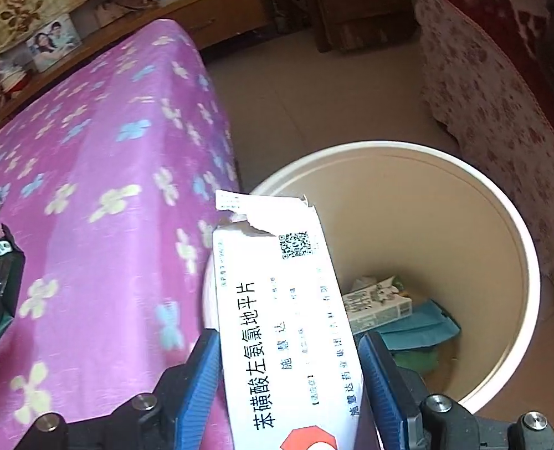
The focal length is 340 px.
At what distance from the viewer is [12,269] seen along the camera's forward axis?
132 mm

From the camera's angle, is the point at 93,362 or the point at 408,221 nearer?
the point at 93,362

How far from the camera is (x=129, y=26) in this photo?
3.698 ft

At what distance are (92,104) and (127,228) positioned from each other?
1.003 feet

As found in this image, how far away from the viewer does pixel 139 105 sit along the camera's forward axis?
1.102 ft

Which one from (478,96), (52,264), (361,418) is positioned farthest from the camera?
(478,96)

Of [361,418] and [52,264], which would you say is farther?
[52,264]

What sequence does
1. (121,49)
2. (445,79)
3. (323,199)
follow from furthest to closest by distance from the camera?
1. (445,79)
2. (121,49)
3. (323,199)

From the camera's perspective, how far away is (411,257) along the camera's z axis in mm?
397

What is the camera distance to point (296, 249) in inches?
5.18

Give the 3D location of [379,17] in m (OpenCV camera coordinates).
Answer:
(0.382, -0.800, 1.085)

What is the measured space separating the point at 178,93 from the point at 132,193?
24.8 centimetres

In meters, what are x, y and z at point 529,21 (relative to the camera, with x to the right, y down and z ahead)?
(0.336, -0.285, 0.303)

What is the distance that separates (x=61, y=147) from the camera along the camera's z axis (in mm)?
347

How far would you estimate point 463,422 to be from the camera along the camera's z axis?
6.0 centimetres

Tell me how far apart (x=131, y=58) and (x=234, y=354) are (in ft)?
1.826

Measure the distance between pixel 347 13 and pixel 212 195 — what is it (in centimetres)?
103.2

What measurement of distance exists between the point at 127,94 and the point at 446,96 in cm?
66.3

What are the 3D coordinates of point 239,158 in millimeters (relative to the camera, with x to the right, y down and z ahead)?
(-107, -189, 957)

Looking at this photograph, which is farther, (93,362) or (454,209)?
(454,209)

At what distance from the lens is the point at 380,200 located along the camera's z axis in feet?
1.129

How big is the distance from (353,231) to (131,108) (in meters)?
0.288

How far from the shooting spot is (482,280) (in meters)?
0.289
